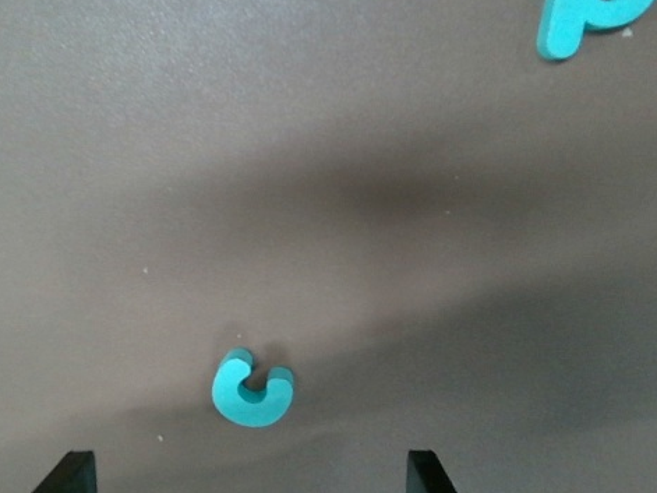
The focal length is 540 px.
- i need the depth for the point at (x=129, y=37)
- 142 mm.
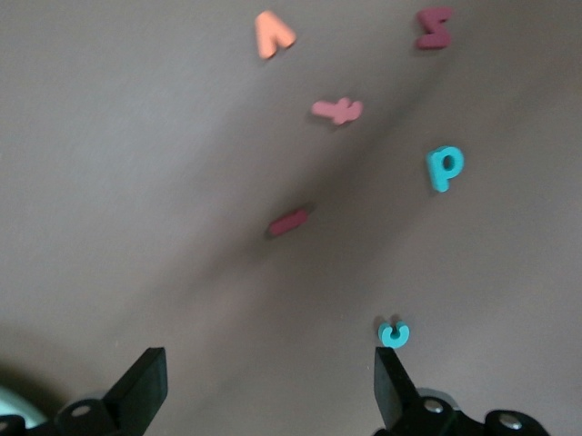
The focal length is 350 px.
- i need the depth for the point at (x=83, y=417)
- 100 mm.
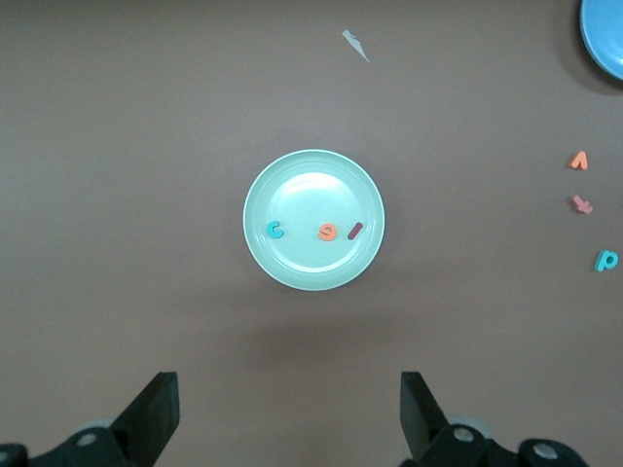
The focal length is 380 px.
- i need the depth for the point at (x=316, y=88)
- 533 mm.
